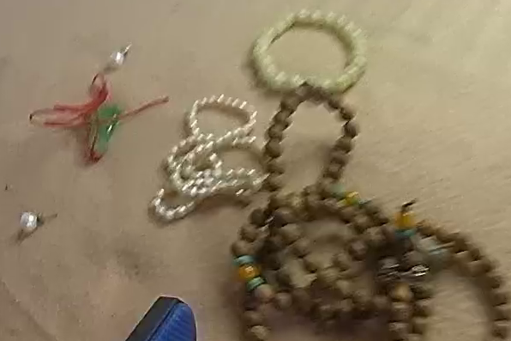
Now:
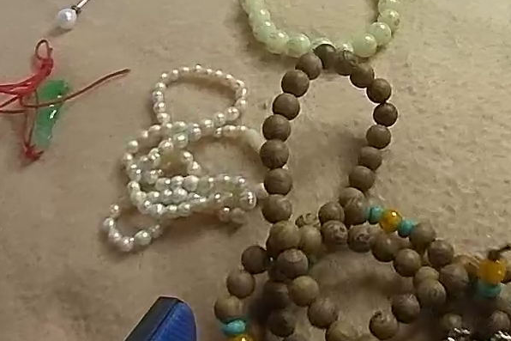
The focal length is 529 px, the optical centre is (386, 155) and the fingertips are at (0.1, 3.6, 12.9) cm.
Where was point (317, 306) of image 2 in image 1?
[297, 244]
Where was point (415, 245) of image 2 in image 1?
[366, 213]
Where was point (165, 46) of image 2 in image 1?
[194, 82]
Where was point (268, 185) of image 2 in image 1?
[269, 169]
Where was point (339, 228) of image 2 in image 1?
[315, 200]
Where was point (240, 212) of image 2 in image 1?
[249, 194]
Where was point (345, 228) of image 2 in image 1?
[319, 200]
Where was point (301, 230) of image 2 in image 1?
[289, 198]
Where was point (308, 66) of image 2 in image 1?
[296, 96]
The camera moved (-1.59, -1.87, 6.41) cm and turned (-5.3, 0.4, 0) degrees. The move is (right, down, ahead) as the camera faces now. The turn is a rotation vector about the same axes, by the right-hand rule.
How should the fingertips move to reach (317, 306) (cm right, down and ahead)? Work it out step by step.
Match in image 1: (297, 244)
Lens distortion: small
With the camera's turn undone = (297, 244) rotated by (5.3, -0.4, 0) degrees = (294, 194)
Disparity in y = 194 - 306 = -112 px
Pixels from centre = 194 - 155 = 39 px
Depth = (focal length * move down - pixels from centre * move ahead) / disparity = (529 * (-1.87) - 39 * 6.41) / (-112) = (-989.23 - 249.99) / (-112) = -1239.22 / (-112) = 11.1 cm
Right of the camera = (x - centre x) * depth / focal length = (317 - 386) * 11.1 / 529 = -1.4 cm
Down from the camera = (y - centre y) * depth / focal length = (306 - 155) * 11.1 / 529 = 3.2 cm
From the fingertips = (right, down, depth) - fingertips = (-1.4, 3.2, 11.1) - (0.1, 3.6, 12.9) = (-1.5, -0.4, -1.8) cm
Between the fingers? yes
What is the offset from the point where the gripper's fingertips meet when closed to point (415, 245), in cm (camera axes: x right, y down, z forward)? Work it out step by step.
Match in image 1: (366, 213)
Lens distortion: small
With the camera's turn undone = (366, 213) rotated by (5.3, -0.4, 0) degrees = (362, 164)
Disparity in y = 164 - 245 = -81 px
Pixels from centre = 164 - 155 = 9 px
Depth = (focal length * move down - pixels from centre * move ahead) / disparity = (529 * (-1.87) - 9 * 6.41) / (-81) = (-989.23 - 57.69) / (-81) = -1046.92 / (-81) = 12.9 cm
Right of the camera = (x - centre x) * depth / focal length = (415 - 386) * 12.9 / 529 = 0.7 cm
Down from the camera = (y - centre y) * depth / focal length = (245 - 155) * 12.9 / 529 = 2.2 cm
From the fingertips = (right, down, depth) - fingertips = (0.7, 2.2, 12.9) - (0.1, 3.6, 12.9) = (0.6, -1.4, 0.0) cm
Between the fingers? maybe
